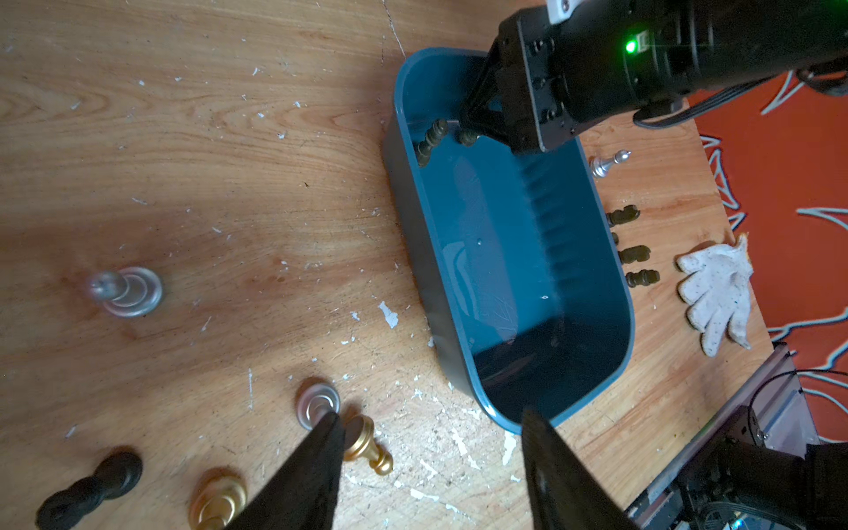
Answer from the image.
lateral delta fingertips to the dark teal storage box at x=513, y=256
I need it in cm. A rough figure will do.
right 8 cm
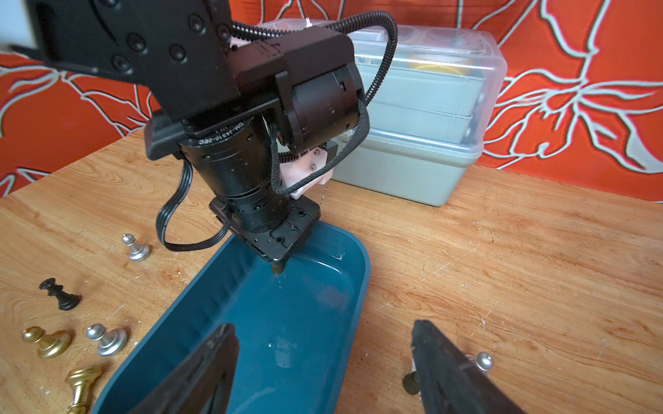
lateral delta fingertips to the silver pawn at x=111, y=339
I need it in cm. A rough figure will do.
left 23 cm
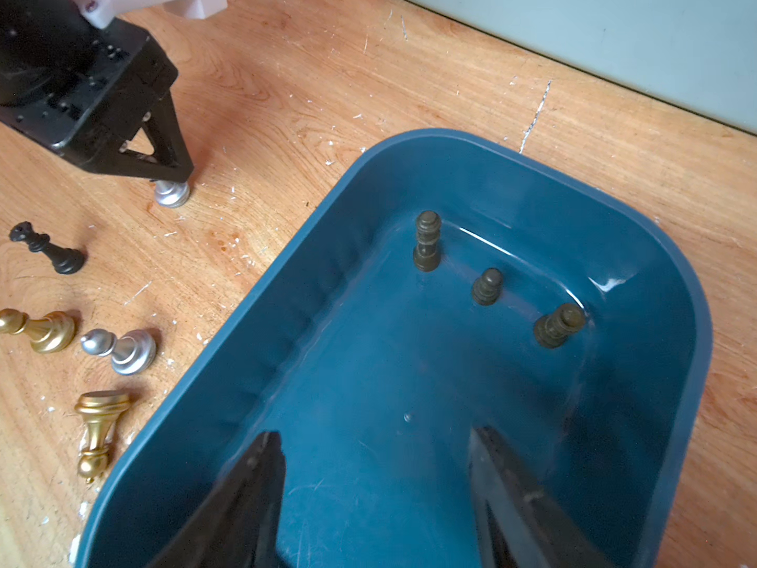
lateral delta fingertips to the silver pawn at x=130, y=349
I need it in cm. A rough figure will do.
left 15 cm
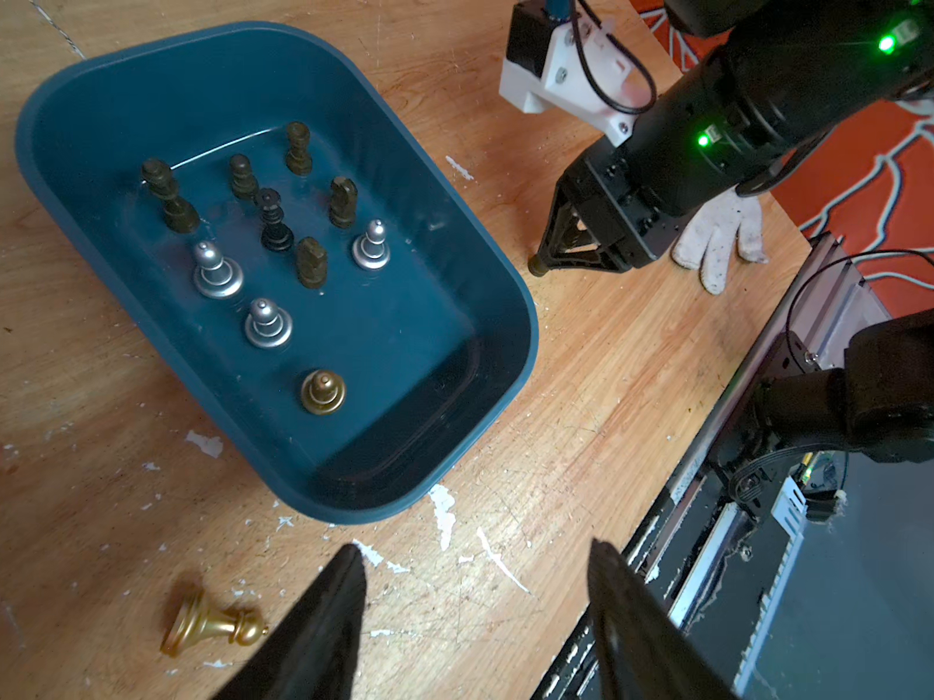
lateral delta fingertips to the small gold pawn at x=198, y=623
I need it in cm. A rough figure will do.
left 12 cm
